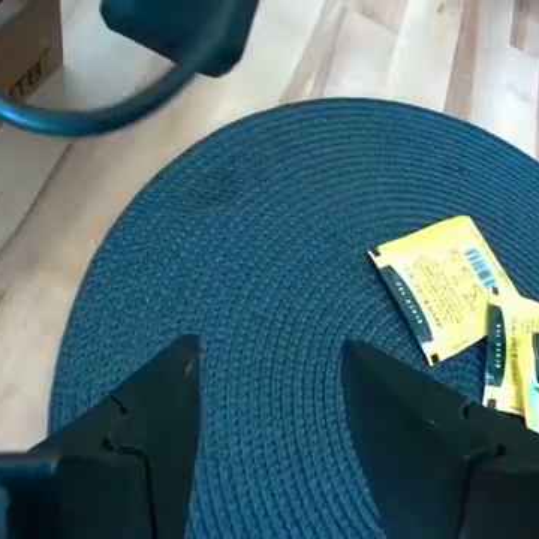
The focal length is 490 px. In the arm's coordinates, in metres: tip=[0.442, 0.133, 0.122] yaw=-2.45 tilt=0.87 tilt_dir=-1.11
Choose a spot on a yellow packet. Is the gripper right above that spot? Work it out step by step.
Yellow packet: at (440, 285)
Going straight down, the gripper lands at: (194, 437)
Gap right in the image ≈ 0.125 m
Gap up in the image ≈ 0.081 m
Image right, in the arm's axes = (cos(yaw), sin(yaw)) = (cos(-2.45), sin(-2.45)) = (-0.770, -0.638)
Image up, in the arm's axes = (-sin(yaw), cos(yaw)) = (0.638, -0.770)
Move = gap right · image right + gap up · image up = 0.125 · (-0.770, -0.638) + 0.081 · (0.638, -0.770) = (-0.045, -0.142) m
Goal = tip + move = (0.442, 0.133) + (-0.045, -0.142) = (0.397, -0.009) m
Distance to move = √((-0.045)² + (-0.142)²) = 0.149 m
Lined up (within 0.02 m)? 0.149 ≥ 0.02, so no
